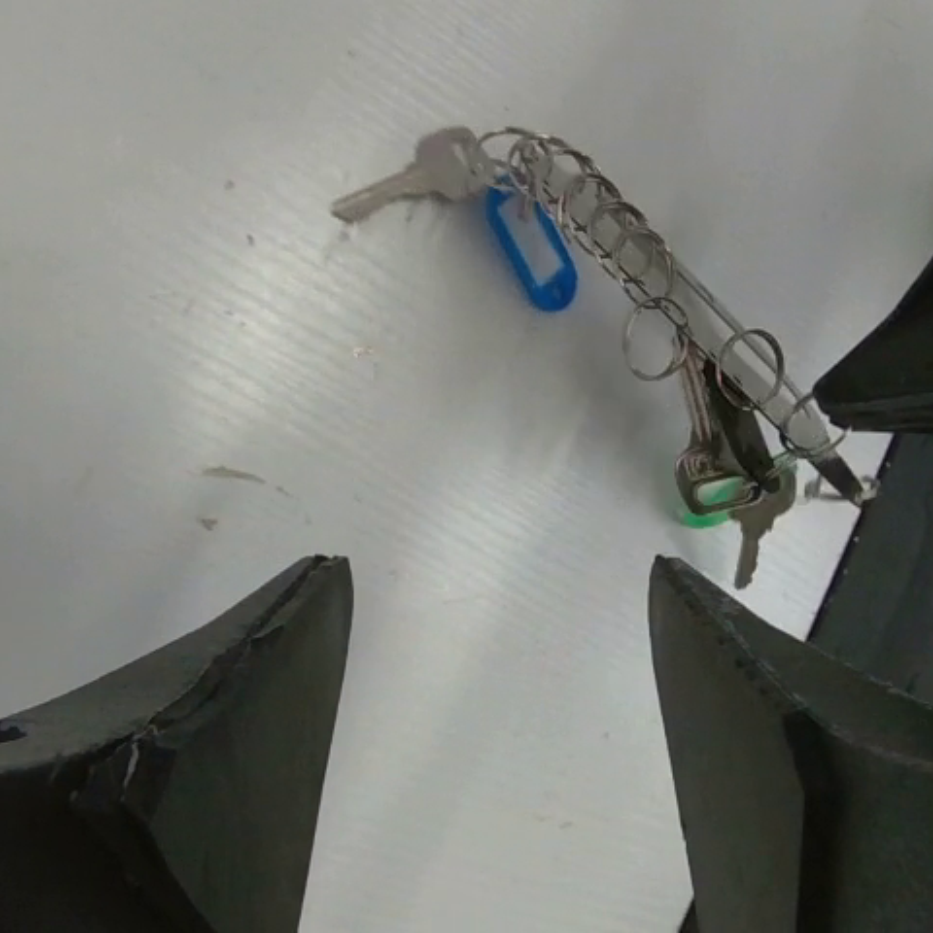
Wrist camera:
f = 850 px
Q1. What is the current distance between the fingertips and the blue tag near (547, 290)?
A1. 16.1 centimetres.

